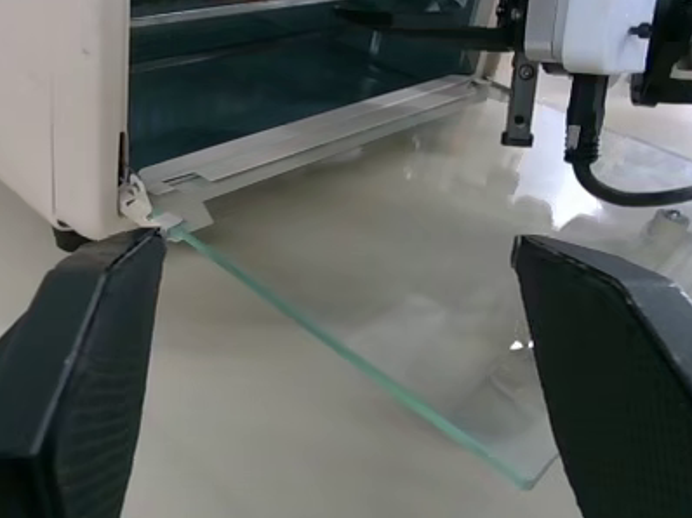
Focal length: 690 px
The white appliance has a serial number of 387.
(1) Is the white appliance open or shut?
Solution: Open
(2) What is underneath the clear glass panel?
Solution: A pale, plain surface is underneath the glass panel.
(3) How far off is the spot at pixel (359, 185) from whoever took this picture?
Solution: Looks like 33.2 cm.
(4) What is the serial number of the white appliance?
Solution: The serial number of the white appliance is 387.
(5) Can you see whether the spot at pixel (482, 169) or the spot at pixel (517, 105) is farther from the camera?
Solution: The spot at pixel (482, 169), it's more distant.
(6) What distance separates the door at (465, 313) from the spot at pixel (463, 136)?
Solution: Around 17.2 cm, point to point.
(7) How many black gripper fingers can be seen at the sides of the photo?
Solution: Two
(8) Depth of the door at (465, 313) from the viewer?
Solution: 25.9 cm from the camera.
